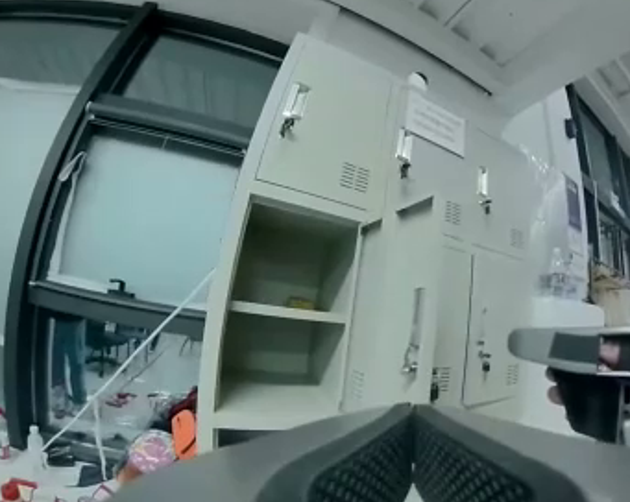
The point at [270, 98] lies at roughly 627 millimetres from the camera.
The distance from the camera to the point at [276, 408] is 535 millimetres.
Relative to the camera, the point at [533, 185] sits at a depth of 861 millimetres.
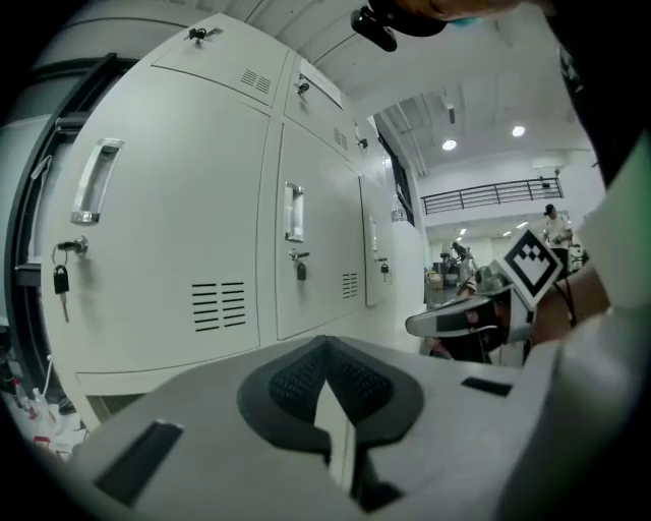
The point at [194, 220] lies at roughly 152 millimetres from the camera.
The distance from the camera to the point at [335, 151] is 379 millimetres.
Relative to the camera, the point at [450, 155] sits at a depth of 3989 millimetres.
